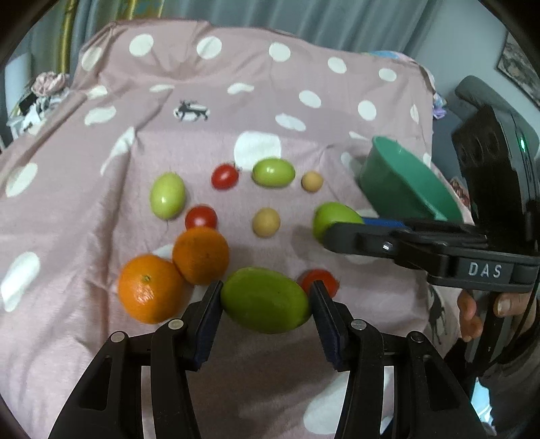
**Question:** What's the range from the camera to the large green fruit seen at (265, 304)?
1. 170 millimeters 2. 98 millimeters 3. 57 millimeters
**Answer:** 2. 98 millimeters

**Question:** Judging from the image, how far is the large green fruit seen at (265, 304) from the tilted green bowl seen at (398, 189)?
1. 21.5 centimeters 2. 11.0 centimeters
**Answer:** 1. 21.5 centimeters

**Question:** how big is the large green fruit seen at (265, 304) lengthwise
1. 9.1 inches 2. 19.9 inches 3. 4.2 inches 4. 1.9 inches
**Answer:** 4. 1.9 inches

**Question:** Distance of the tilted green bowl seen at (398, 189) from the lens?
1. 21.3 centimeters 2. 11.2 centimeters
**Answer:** 1. 21.3 centimeters

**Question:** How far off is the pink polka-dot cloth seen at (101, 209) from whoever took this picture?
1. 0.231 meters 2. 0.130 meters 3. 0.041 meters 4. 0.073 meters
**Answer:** 2. 0.130 meters

